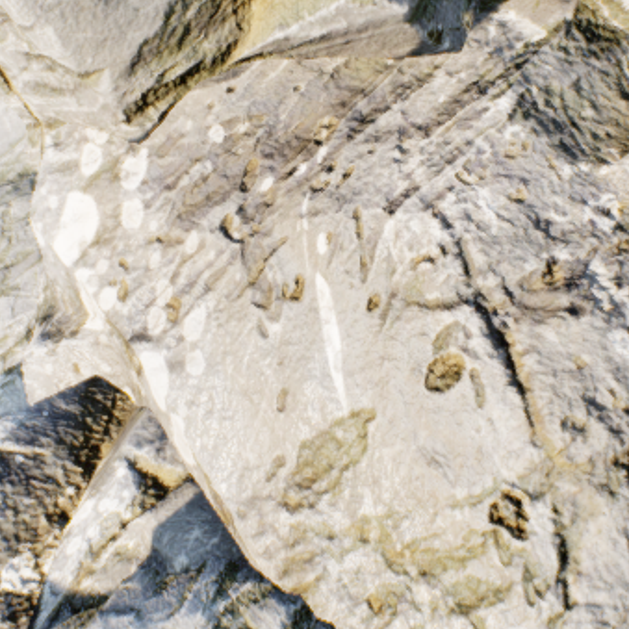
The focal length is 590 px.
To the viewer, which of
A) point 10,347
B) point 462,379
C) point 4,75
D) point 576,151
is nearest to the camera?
point 462,379

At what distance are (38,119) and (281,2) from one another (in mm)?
4336

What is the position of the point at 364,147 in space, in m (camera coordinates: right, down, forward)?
(0.64, -2.19, 7.49)

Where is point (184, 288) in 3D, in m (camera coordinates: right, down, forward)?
(-1.70, -0.38, 7.72)

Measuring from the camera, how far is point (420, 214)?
269 inches

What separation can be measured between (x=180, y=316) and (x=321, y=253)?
2022 mm

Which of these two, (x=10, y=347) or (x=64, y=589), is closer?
(x=64, y=589)

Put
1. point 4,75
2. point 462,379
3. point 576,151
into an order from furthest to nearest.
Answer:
point 4,75 > point 576,151 > point 462,379

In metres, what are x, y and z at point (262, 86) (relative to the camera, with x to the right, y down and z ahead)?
(-0.73, -3.22, 7.92)

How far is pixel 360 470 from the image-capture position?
6855mm

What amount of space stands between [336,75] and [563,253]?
12.4 ft

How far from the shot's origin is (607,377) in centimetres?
665

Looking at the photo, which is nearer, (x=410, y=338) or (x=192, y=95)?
(x=410, y=338)

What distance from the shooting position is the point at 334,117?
25.5ft

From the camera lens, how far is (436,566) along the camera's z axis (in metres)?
6.56

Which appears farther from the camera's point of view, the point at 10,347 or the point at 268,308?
the point at 10,347

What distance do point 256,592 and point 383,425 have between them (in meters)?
2.29

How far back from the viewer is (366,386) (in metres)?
6.90

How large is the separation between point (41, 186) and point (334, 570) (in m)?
6.49

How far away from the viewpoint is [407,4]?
6.61 meters

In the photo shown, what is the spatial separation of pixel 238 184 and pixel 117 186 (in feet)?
5.92

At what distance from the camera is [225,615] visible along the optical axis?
6848 millimetres

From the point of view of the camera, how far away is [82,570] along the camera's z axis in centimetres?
739
